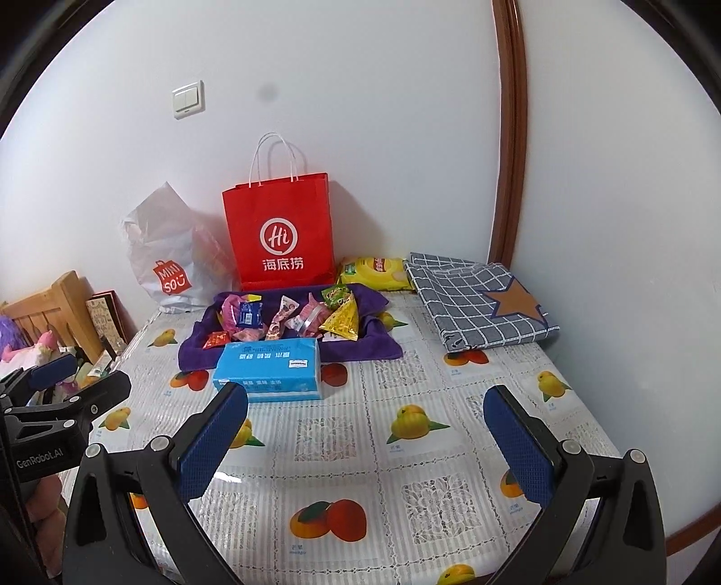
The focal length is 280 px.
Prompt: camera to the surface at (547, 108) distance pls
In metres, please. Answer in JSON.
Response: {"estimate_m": 0.400}

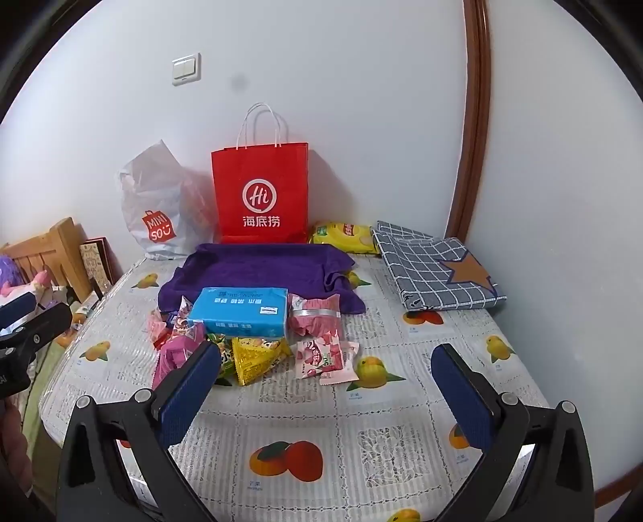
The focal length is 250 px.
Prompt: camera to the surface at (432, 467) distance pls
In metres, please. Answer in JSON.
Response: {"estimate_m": 0.204}

